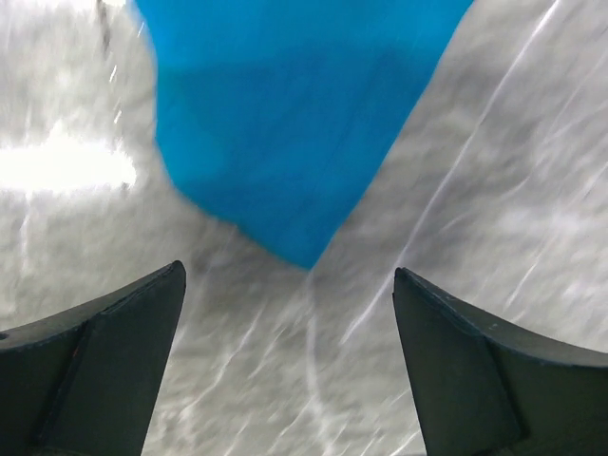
fingertips to the teal cloth near (288, 97) along approach axis - 4.5 cm.
